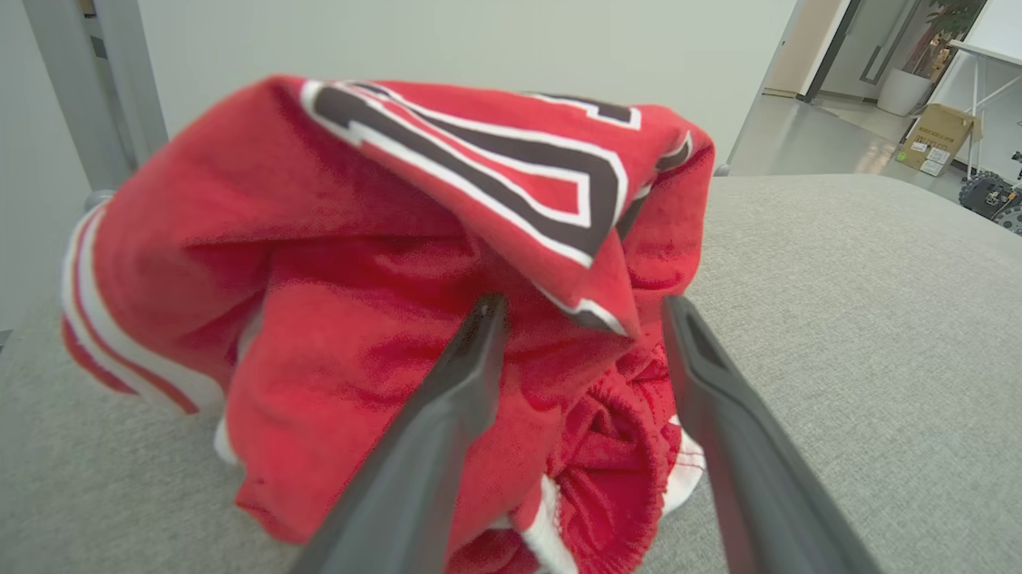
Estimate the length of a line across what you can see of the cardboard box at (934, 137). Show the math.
Physical span ~ 27.4 cm
Edge pixels: (913, 125), (958, 152)
Span in pixels = sqrt((958 - 913)**2 + (152 - 125)**2) = 52 px
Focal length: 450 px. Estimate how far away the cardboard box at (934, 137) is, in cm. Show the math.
Distance = focal length * physical span / span in pixels = 450 * 27.4 / 52 = 237.1 cm
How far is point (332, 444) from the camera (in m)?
0.095
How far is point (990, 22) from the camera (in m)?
2.388
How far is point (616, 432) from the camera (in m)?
0.144
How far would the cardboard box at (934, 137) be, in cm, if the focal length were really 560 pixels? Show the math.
Distance = focal length * physical span / span in pixels = 560 * 27.4 / 52 = 295.1 cm
